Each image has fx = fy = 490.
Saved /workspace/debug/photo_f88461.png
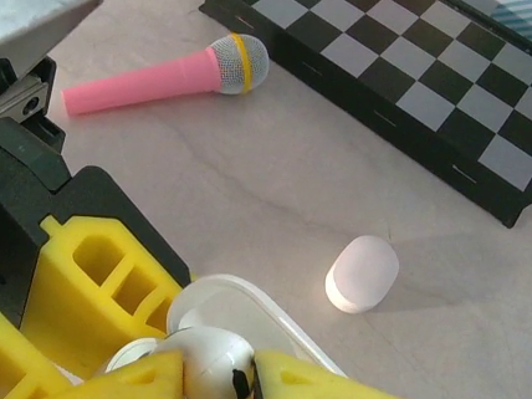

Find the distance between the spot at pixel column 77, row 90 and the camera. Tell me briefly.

Roughly 38.2 cm.

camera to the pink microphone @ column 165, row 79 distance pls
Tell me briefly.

The depth is 40.0 cm.

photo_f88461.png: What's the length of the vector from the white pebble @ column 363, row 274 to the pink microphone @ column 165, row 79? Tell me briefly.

My estimate is 21.9 cm.

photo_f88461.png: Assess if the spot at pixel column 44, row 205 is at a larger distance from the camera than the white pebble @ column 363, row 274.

No.

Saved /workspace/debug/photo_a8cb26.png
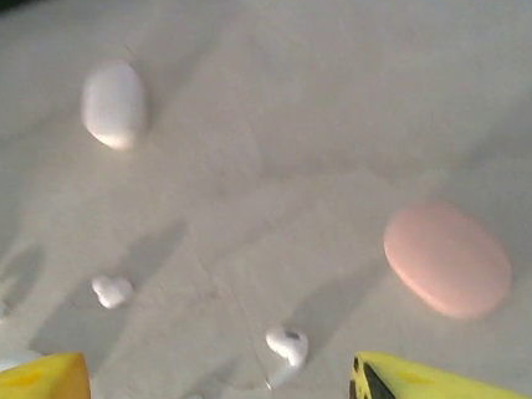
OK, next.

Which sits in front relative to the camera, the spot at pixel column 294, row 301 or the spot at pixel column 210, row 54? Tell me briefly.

Going with the spot at pixel column 294, row 301.

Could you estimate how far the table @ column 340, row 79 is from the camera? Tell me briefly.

30.9 cm from the camera.

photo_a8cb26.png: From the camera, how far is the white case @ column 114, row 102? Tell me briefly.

The white case @ column 114, row 102 sits about 31.9 cm away.

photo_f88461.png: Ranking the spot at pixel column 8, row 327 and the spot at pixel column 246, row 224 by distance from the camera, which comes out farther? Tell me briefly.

The spot at pixel column 246, row 224 is further.

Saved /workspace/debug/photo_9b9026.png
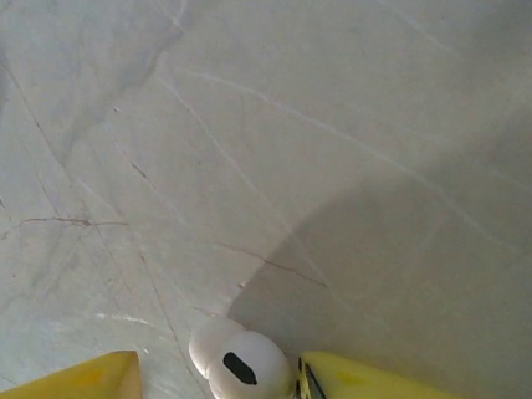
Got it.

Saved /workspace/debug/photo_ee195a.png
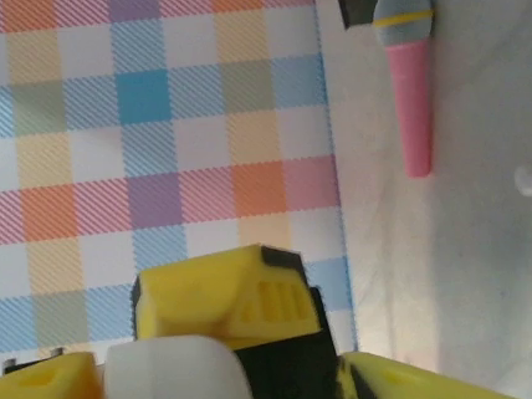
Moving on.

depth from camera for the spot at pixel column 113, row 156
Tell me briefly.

The depth is 78.9 cm.

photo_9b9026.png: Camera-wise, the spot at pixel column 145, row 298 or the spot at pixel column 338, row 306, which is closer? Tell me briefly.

The spot at pixel column 338, row 306 is nearer.

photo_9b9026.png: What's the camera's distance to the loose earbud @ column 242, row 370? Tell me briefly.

It's 8.9 cm away.

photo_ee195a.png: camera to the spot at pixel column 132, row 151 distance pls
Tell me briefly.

About 79.4 cm.

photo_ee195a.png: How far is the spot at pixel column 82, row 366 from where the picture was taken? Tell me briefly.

About 8.1 cm from the camera.

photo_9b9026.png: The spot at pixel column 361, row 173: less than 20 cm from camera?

Yes.

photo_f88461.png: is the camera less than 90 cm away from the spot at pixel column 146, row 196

Yes.

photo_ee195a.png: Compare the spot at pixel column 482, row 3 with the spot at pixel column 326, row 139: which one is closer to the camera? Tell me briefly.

I'd say the spot at pixel column 482, row 3.

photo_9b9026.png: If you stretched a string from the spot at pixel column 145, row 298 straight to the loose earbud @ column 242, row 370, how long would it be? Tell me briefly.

I'd say 3.6 cm.

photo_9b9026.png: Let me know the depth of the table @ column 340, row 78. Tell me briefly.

8.3 cm or so.

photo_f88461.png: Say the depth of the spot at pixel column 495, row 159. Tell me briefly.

Depth: 41.8 cm.

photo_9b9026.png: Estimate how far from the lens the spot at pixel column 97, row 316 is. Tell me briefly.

Depth: 12.3 cm.

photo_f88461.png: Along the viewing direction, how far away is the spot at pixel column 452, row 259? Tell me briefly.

40.9 cm from the camera.

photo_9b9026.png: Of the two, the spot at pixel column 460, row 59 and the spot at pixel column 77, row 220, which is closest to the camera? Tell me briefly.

The spot at pixel column 460, row 59.

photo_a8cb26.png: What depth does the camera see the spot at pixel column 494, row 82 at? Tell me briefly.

Estimated at 28.4 cm.

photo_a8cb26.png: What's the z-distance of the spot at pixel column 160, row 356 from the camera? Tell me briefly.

It's about 28.2 cm away.

